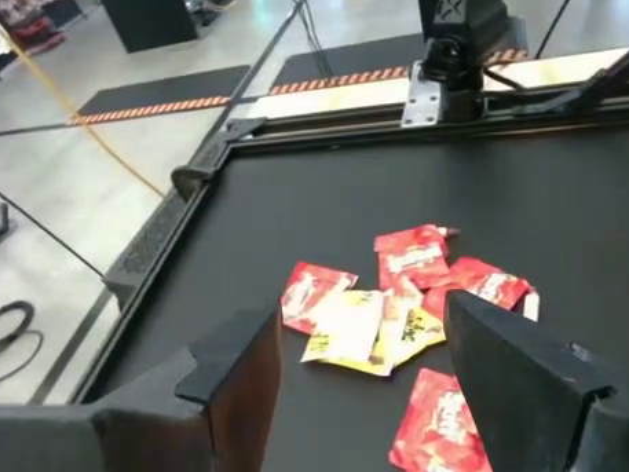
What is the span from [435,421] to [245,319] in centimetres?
31.9

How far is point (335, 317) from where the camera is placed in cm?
43.4

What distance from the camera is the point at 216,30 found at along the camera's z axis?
3.844 meters

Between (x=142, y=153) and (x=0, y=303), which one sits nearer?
(x=0, y=303)

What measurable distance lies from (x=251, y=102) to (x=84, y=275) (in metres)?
1.371

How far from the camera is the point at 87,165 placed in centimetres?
277.6

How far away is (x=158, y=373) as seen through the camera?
67 millimetres

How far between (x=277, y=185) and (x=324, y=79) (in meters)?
2.157

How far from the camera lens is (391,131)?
63.7 cm

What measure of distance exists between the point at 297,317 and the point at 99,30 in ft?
18.426

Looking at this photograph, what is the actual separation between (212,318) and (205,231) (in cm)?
15.7

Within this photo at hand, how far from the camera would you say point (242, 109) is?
2684mm

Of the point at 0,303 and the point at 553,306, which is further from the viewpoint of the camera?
the point at 0,303

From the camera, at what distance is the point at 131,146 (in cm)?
279.3

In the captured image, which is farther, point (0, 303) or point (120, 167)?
point (120, 167)

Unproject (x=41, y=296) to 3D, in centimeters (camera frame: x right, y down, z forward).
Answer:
(-123.0, 27.3, 201.6)

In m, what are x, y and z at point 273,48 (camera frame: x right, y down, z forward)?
(-0.292, -1.331, 3.177)

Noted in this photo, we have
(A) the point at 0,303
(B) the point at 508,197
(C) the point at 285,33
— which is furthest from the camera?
(C) the point at 285,33

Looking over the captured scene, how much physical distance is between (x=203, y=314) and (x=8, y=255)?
7.663 ft

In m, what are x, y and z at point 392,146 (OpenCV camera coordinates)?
(0.113, -0.129, 0.640)

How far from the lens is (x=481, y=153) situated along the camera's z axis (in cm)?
57.3

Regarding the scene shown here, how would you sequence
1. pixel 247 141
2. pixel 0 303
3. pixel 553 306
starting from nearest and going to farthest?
pixel 553 306
pixel 247 141
pixel 0 303

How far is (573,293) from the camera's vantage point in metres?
0.405
